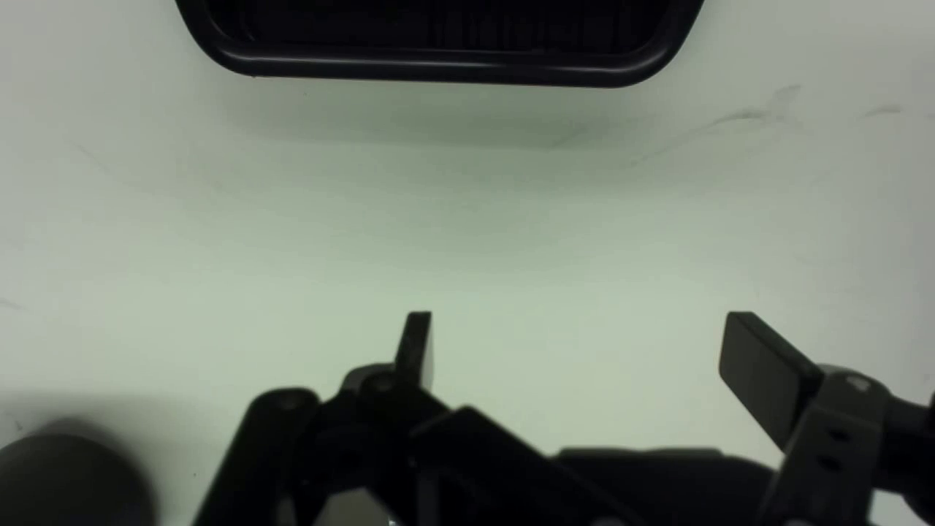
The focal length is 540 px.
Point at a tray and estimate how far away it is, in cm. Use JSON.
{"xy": [438, 65], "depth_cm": 25.4}
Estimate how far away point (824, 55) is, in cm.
26.9
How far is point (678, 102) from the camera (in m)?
0.277
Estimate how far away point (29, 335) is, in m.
0.319
